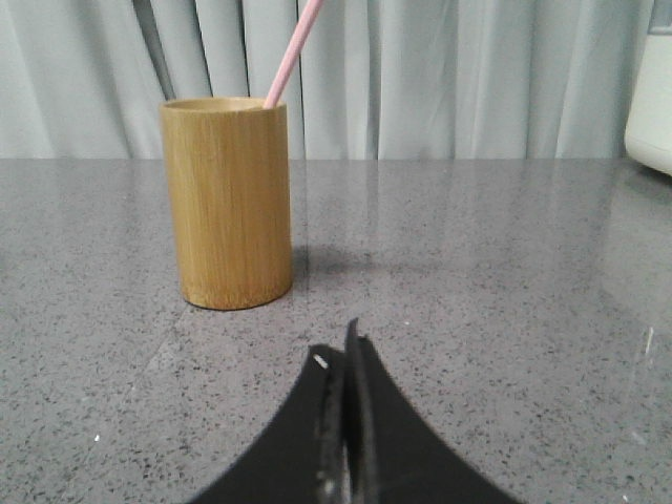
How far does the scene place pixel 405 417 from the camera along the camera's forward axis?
0.267 feet

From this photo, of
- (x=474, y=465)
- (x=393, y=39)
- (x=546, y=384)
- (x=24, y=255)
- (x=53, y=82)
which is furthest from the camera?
(x=53, y=82)

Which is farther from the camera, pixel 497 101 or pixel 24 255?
pixel 497 101

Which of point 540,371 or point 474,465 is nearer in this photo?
point 474,465

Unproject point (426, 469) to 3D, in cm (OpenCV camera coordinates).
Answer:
(1.2, 3.0, 6.7)

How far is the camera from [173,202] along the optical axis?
33.7 cm

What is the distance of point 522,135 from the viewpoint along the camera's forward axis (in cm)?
73.7

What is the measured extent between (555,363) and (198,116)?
0.805 feet

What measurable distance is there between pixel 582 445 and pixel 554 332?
0.10m

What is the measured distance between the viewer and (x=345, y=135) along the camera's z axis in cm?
76.8

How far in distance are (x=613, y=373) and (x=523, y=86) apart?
526 mm

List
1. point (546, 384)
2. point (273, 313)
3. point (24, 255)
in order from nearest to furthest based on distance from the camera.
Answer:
1. point (546, 384)
2. point (273, 313)
3. point (24, 255)

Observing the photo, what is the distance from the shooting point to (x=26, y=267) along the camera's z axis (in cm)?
42.0

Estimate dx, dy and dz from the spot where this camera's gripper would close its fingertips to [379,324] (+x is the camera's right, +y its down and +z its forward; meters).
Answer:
(0.027, 0.022, 0.211)

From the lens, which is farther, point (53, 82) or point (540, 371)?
point (53, 82)

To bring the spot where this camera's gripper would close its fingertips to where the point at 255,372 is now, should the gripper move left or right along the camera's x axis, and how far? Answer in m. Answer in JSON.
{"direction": "left", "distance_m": 0.045}

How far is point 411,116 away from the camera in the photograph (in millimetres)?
742

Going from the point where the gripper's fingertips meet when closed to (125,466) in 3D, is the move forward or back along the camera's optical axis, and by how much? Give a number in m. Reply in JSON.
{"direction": "forward", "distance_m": 0.106}

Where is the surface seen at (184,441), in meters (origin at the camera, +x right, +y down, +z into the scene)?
(-0.067, 0.091, 0.236)

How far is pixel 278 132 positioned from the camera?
13.00 inches

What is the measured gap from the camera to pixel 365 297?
14.20 inches

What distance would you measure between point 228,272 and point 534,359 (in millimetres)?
192

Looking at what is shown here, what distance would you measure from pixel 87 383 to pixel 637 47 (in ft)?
2.43

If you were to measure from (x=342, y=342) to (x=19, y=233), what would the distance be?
0.36m

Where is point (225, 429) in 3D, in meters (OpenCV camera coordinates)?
(-0.050, 0.088, 0.242)

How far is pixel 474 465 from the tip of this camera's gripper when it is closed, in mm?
133

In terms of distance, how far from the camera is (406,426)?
0.08 metres
